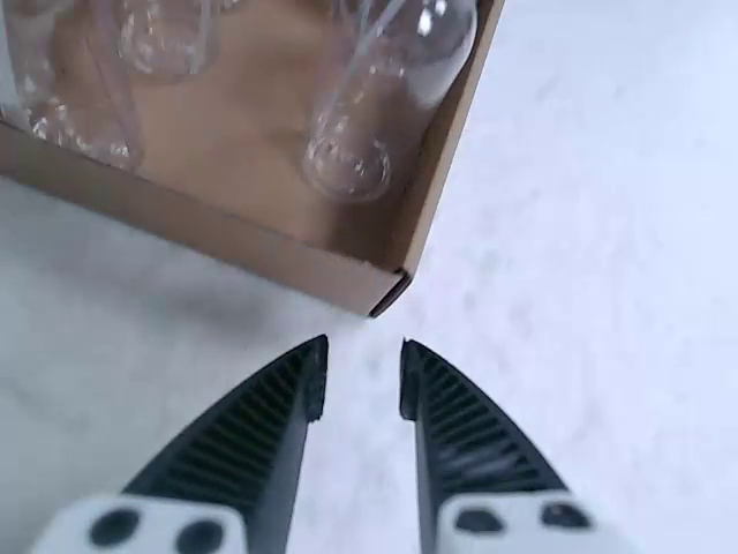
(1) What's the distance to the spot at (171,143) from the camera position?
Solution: Approximately 210 millimetres
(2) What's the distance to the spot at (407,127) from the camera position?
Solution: Approximately 232 millimetres
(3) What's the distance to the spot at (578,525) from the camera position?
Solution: Approximately 73 millimetres
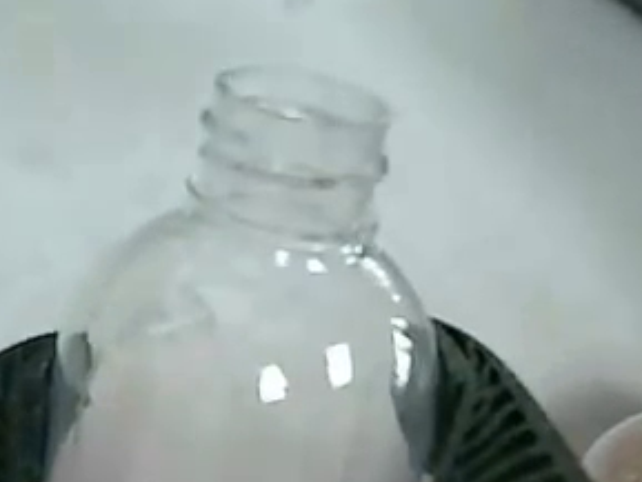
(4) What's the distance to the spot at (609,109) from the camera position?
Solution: Approximately 435 millimetres
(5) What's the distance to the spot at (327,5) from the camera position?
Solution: Approximately 443 millimetres
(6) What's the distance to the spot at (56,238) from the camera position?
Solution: Approximately 297 millimetres
